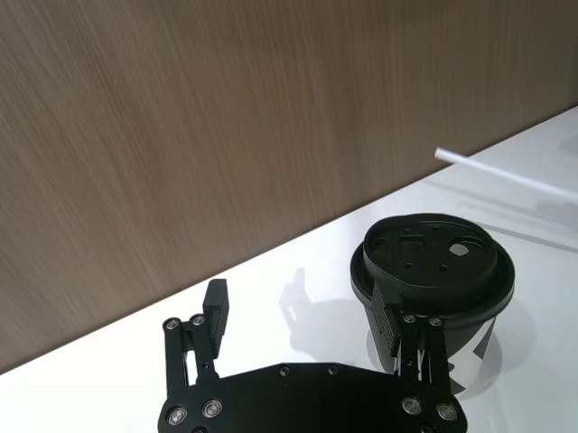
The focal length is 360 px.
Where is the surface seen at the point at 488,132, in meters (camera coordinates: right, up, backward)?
(0.274, 0.122, -0.487)

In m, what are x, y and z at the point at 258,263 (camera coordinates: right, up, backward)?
(-0.036, -0.051, -0.420)

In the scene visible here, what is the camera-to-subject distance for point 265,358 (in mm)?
307

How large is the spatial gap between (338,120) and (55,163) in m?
0.261

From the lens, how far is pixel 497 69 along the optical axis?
1.421ft

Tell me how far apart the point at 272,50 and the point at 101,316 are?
320 millimetres

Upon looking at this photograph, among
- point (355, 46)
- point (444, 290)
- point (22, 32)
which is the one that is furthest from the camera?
point (355, 46)

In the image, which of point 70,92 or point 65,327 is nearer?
point 70,92

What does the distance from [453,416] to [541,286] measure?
27.2 centimetres

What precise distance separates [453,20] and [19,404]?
57.4cm

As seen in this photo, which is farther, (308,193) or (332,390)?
(308,193)

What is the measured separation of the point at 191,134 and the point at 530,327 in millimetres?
319

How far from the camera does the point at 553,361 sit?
0.247 metres

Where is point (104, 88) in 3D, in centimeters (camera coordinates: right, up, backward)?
(-14.2, 10.2, -27.1)

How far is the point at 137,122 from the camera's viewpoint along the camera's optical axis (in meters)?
0.293

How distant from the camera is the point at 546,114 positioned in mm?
526

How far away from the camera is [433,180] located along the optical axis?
47.6cm

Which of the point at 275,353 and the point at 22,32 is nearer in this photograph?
the point at 22,32

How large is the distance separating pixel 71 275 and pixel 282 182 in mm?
227

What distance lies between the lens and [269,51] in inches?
12.09

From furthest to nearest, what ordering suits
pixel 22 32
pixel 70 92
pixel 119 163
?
1. pixel 119 163
2. pixel 70 92
3. pixel 22 32

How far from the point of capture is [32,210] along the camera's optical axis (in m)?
0.295

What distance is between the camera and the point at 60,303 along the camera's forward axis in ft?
1.146
